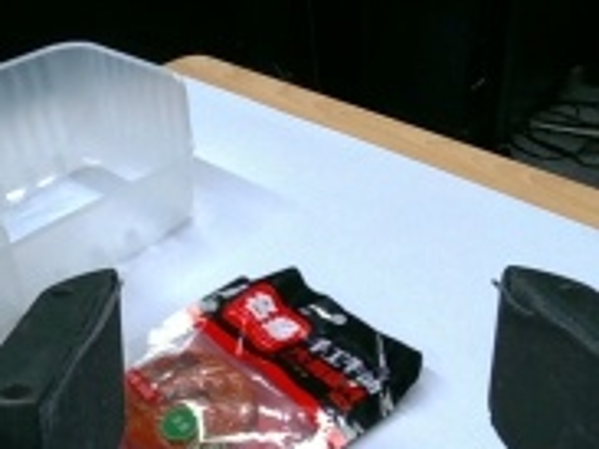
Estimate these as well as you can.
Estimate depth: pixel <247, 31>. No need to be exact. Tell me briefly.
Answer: 166 cm or so.
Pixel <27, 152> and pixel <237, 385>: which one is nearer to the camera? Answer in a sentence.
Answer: Pixel <237, 385> is closer to the camera.
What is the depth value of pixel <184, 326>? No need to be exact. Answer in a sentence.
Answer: It's 36 cm away.
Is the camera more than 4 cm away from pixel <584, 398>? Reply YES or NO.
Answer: YES
